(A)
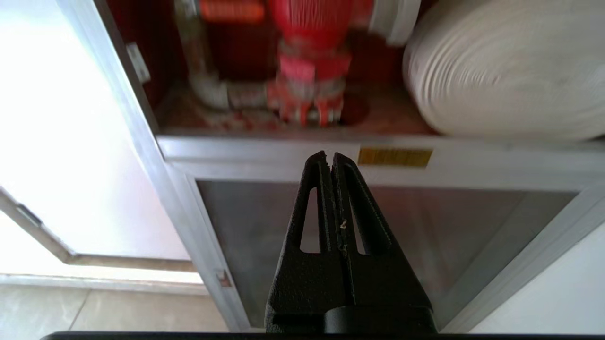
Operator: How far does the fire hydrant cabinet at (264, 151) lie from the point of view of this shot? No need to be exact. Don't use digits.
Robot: forty-one centimetres
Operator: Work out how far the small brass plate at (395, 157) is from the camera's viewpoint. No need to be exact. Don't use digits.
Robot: forty centimetres
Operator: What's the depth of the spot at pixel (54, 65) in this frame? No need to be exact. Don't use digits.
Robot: fifty-eight centimetres
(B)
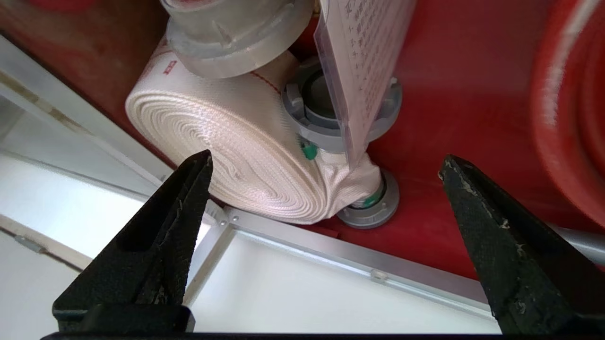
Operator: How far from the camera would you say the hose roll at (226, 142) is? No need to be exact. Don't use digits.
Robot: thirty-one centimetres
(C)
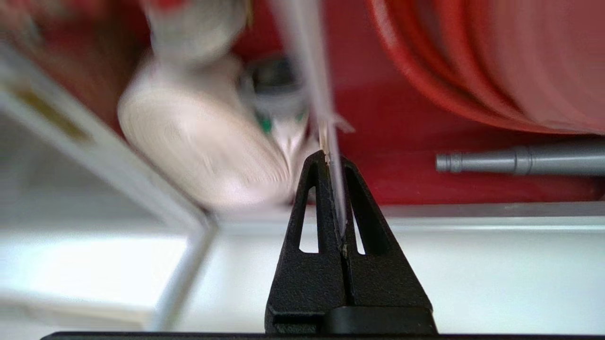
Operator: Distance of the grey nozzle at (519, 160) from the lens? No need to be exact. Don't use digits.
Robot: forty-four centimetres
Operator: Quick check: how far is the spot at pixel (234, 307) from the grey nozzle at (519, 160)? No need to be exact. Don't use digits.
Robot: forty-seven centimetres
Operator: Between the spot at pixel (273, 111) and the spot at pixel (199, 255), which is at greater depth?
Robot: the spot at pixel (199, 255)
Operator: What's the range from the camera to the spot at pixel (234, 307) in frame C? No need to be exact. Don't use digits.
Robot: forty-six centimetres
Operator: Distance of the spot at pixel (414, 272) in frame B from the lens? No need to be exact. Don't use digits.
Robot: thirty-eight centimetres
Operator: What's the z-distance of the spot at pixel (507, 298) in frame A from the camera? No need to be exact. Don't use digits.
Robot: sixty-nine centimetres
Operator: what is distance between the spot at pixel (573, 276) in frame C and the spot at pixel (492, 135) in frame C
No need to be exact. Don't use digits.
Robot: twenty-three centimetres
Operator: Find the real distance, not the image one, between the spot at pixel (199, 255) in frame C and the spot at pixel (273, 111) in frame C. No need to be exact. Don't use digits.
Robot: twenty-eight centimetres
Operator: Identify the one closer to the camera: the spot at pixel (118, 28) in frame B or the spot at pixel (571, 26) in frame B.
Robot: the spot at pixel (571, 26) in frame B
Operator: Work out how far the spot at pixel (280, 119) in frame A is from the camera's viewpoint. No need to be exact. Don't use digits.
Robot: forty-five centimetres
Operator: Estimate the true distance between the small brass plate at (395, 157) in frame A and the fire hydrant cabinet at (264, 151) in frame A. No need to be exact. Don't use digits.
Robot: seventeen centimetres
